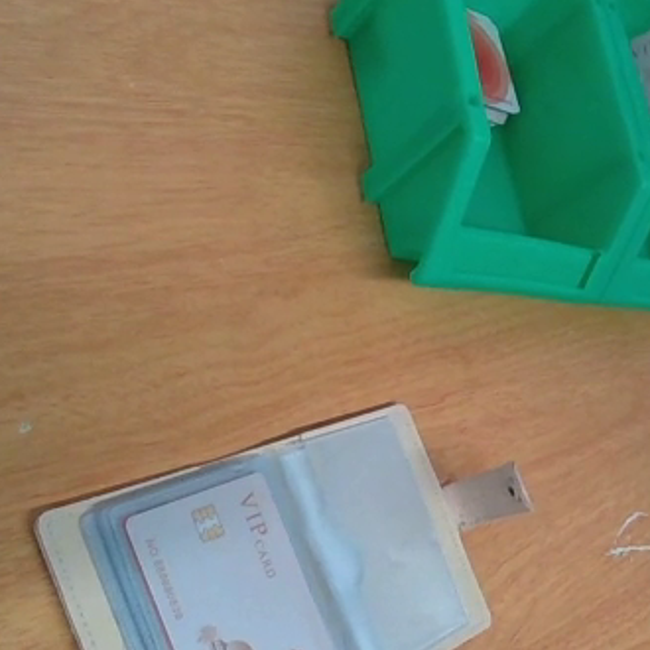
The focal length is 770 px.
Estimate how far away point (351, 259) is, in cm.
34.6
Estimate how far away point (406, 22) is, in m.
0.33
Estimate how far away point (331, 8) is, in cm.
38.1
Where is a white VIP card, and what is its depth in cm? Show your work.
Position in the image: (251, 641)
Endpoints: (171, 646), (307, 590)
Size in pixels = √((307 − 171)² + (646 − 590)²) = 147 px
True size ≈ 5.2 cm
Distance from the camera = focal length × true size / size in pixels = 770 × 5.2 / 147 = 27.2 cm
